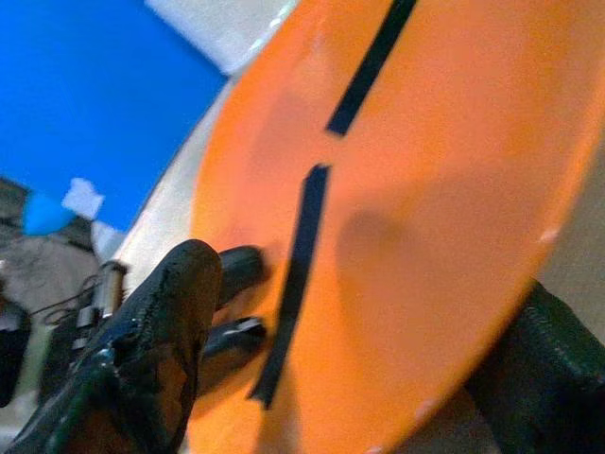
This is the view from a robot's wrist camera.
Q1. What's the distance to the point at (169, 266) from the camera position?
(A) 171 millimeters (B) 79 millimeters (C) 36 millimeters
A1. (B)

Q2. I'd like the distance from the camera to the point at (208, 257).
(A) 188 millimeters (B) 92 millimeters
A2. (B)

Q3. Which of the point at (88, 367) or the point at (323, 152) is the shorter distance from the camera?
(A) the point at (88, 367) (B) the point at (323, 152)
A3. (A)

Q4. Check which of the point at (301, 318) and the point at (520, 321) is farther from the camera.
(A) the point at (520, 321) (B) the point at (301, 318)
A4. (B)

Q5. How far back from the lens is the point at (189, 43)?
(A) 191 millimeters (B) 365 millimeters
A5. (B)

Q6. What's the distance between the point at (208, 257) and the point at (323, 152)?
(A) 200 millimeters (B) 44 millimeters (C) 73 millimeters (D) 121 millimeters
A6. (C)

